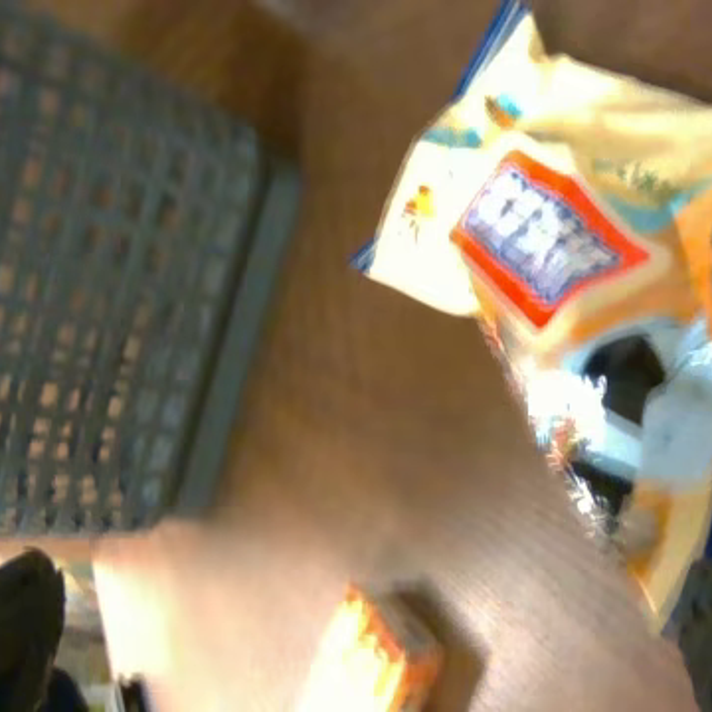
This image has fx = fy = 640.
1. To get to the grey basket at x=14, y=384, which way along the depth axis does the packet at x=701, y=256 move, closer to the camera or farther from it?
farther
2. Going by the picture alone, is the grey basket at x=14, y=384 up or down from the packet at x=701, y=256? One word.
down
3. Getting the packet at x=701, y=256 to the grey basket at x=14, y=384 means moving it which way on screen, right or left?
left
